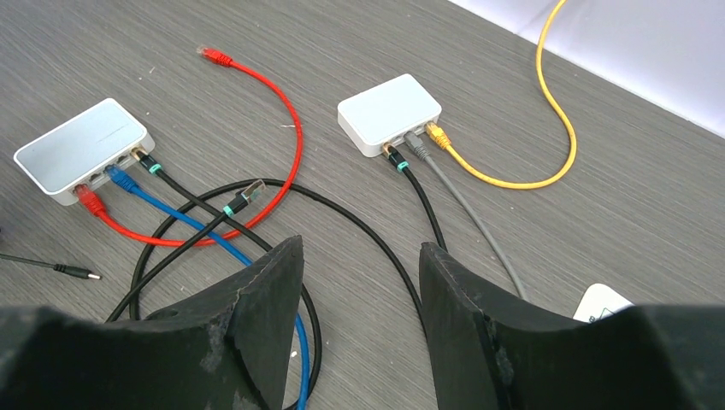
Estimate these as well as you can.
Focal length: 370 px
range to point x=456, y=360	8.6 centimetres.
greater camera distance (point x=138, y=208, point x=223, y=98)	Point x=223, y=98.
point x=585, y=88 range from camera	48.7 centimetres.
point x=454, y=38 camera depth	51.0 centimetres.
